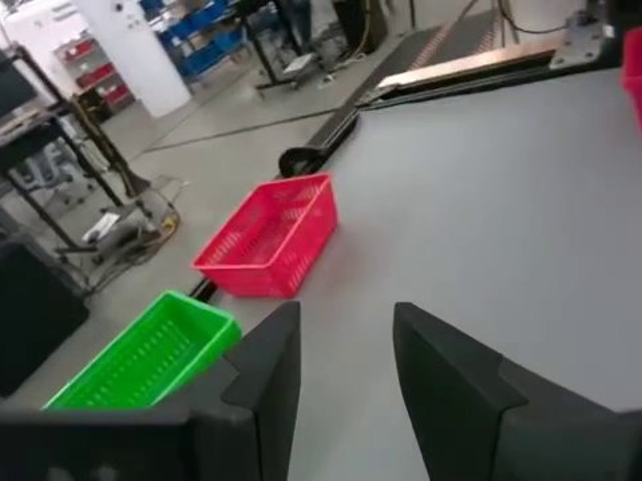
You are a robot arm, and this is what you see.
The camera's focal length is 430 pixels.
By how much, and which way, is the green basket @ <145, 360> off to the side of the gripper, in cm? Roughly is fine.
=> Left by 16 centimetres.
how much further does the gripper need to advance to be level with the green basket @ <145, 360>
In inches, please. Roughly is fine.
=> 10 inches.
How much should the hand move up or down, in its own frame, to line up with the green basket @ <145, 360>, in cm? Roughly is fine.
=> Down by 18 centimetres.
